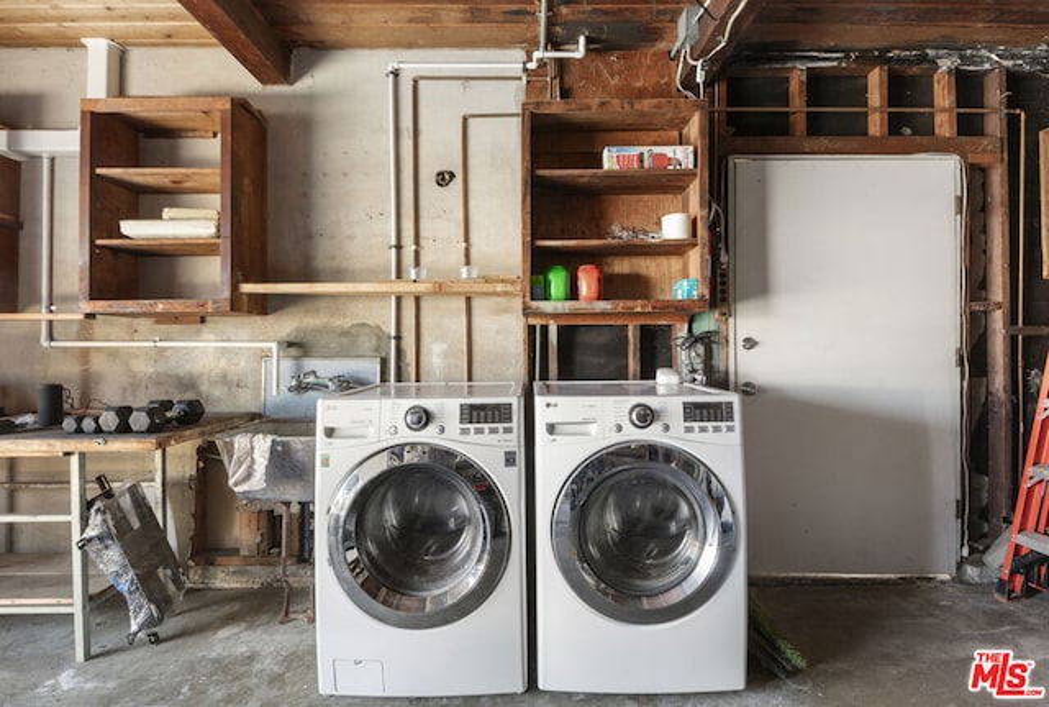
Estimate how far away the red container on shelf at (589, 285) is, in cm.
219.1
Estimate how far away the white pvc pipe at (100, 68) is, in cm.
238.7
